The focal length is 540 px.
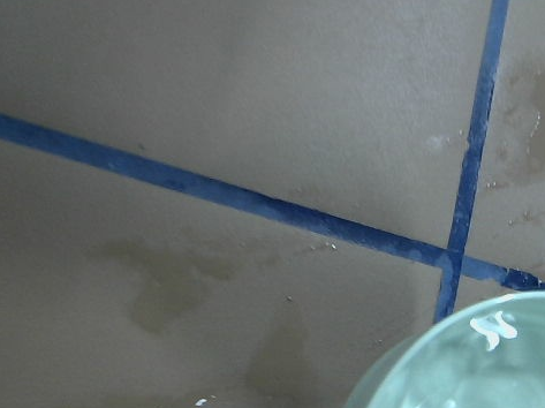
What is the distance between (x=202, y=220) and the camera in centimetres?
23.5

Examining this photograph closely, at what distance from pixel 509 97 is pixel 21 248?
0.804 ft

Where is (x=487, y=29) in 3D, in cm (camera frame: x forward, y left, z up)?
(28.1, -11.4, 9.2)

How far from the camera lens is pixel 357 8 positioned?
0.26m

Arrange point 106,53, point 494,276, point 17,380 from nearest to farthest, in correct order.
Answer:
point 17,380
point 106,53
point 494,276

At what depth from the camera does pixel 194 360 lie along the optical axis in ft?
0.75

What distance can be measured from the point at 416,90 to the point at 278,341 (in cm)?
14.0

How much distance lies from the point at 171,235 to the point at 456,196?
141 mm

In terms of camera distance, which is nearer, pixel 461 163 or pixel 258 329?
pixel 258 329

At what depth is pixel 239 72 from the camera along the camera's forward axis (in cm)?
24.6

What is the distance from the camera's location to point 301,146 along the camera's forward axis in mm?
249

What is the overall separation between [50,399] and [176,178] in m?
0.10

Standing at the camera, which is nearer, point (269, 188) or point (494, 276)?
point (269, 188)

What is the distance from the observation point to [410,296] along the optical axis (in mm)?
255

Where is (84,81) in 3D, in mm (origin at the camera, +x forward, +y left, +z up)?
(230, 79, 52)

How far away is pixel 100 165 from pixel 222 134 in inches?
2.11

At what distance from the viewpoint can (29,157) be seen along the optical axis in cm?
22.2

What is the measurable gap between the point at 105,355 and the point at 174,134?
0.318ft

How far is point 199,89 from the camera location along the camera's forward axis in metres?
0.24

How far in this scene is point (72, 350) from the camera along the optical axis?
218 millimetres

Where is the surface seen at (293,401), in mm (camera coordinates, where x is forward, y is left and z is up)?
(236, -9, -88)

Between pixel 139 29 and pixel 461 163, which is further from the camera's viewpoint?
pixel 461 163

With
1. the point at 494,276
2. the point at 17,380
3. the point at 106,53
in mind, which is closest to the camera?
the point at 17,380
